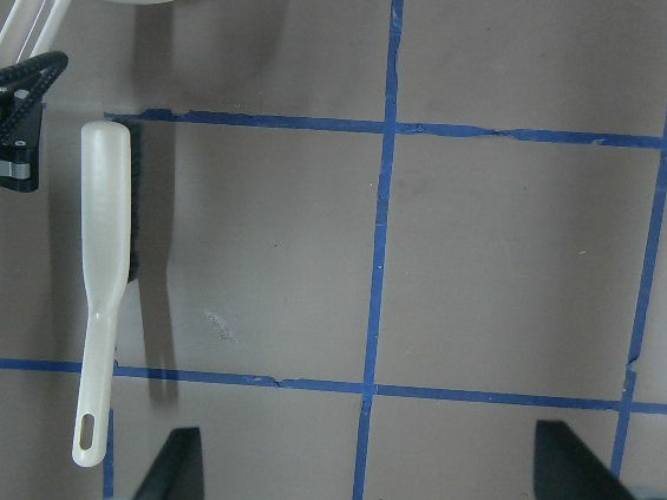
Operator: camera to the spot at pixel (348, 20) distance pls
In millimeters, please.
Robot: 457 mm.
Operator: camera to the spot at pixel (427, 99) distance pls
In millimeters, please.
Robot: 468 mm.
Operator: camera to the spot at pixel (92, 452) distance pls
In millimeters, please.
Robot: 435 mm.
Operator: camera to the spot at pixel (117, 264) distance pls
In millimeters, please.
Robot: 448 mm.
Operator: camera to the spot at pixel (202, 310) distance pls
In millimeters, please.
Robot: 506 mm.
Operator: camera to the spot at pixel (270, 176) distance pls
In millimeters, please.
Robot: 482 mm.
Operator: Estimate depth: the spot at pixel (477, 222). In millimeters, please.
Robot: 486 mm.
